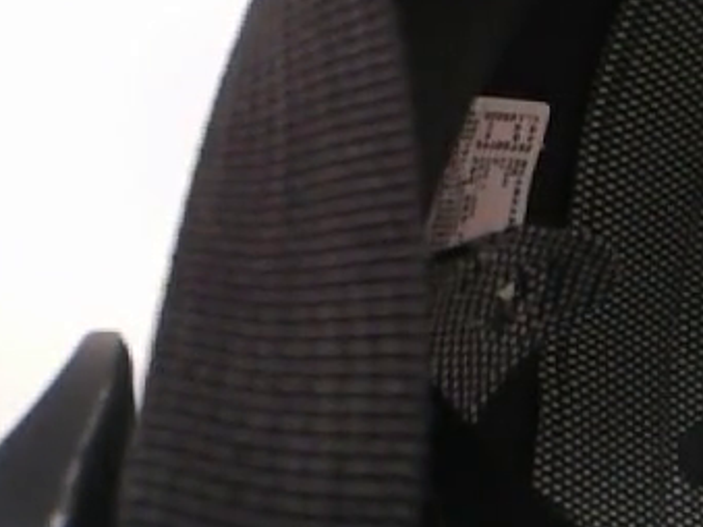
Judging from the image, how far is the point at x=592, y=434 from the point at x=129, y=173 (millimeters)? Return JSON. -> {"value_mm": 977}
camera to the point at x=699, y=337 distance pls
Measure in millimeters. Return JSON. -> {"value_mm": 198}
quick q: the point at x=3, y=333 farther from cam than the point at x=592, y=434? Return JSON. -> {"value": true}
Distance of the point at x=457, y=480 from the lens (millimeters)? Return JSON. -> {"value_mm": 89}
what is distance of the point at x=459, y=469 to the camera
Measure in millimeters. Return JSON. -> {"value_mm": 91}
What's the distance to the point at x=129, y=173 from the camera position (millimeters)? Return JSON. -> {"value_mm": 1120}
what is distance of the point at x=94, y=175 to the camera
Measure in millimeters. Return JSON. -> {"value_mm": 1148}
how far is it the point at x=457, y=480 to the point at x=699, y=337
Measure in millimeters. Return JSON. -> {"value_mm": 122}
